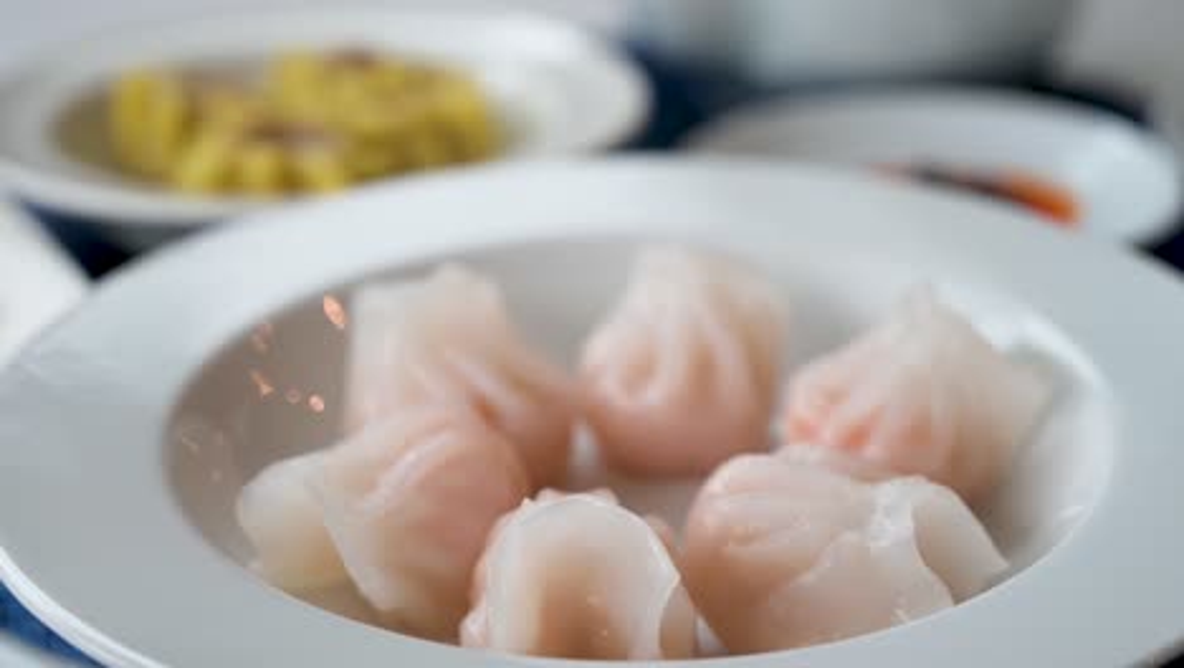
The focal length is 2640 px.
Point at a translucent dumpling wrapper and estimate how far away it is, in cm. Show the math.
Position in the image: (826, 552)
Edge pixels: (684, 555), (998, 552)
Span in the image = √((998 - 684)² + (555 - 552)²) = 314 px
Actual span ≈ 5.2 cm
Distance from the camera = focal length · actual span / span in the image = 2640 · 5.2 / 314 = 43.7 cm
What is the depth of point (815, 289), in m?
0.54
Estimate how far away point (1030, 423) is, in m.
0.49
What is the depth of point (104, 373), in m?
0.48
